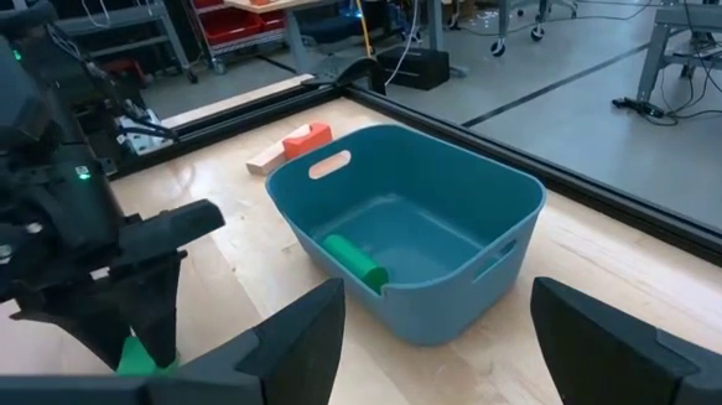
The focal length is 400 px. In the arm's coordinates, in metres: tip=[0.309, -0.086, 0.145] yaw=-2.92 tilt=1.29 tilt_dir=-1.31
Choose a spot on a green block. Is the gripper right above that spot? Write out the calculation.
Green block: pixel (136, 365)
Going straight down, the gripper lands: below the picture
Gap right in the picture ≈ -0.208 m
Gap up in the picture ≈ 0.082 m
Picture right, in the arm's axes = (cos(yaw), sin(yaw)) = (cos(-2.92), sin(-2.92)) = (-0.976, -0.220)
Picture up, in the arm's axes = (-sin(yaw), cos(yaw)) = (0.220, -0.976)
Move = gap right × picture right + gap up × picture up = -0.208 × (-0.976, -0.220) + 0.082 × (0.220, -0.976) = (0.221, -0.034) m
Goal = tip + move = (0.309, -0.086) + (0.221, -0.034) = (0.530, -0.120) m
Distance to move = √(0.221² + (-0.034)²) = 0.224 m
Lined up (within 0.02 m)? 0.224 ≥ 0.02, so no
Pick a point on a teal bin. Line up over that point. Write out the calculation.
Teal bin: pixel (434, 209)
Going straight down, the gripper lands: below the picture
Gap right in the picture ≈ 0.006 m
Gap up in the picture ≈ 0.241 m
Picture right, in the arm's axes = (cos(yaw), sin(yaw)) = (cos(-2.92), sin(-2.92)) = (-0.976, -0.220)
Picture up, in the arm's axes = (-sin(yaw), cos(yaw)) = (0.220, -0.976)
Move = gap right × picture right + gap up × picture up = 0.006 × (-0.976, -0.220) + 0.241 × (0.220, -0.976) = (0.047, -0.237) m
Goal = tip + move = (0.309, -0.086) + (0.047, -0.237) = (0.356, -0.323) m
Distance to move = √(0.047² + (-0.237)²) = 0.242 m
Lined up before moving (within 0.02 m)? 0.242 ≥ 0.02, so no
